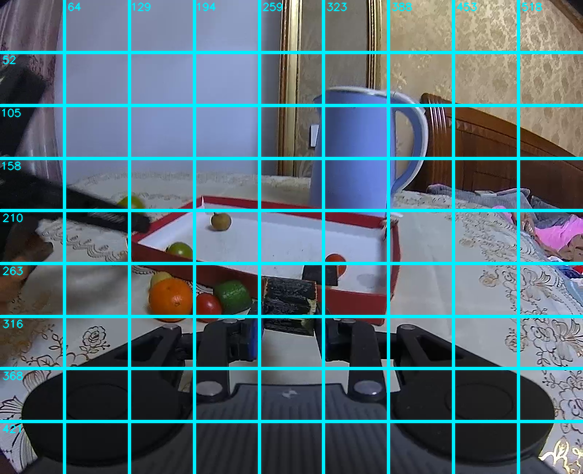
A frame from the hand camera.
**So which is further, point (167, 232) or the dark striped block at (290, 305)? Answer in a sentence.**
Of the two, point (167, 232) and the dark striped block at (290, 305), the farther is point (167, 232).

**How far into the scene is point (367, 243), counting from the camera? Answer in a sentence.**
Point (367, 243) lies at roughly 38.0 cm from the camera.

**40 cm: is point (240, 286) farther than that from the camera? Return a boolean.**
False

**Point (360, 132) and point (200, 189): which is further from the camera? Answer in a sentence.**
Seen from the camera, of point (360, 132) and point (200, 189) the further one is point (200, 189).

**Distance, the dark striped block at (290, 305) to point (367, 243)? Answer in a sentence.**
The dark striped block at (290, 305) and point (367, 243) are 27.4 cm apart.

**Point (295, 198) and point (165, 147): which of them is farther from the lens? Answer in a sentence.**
Between point (295, 198) and point (165, 147), the object deeper in the scene is point (165, 147).

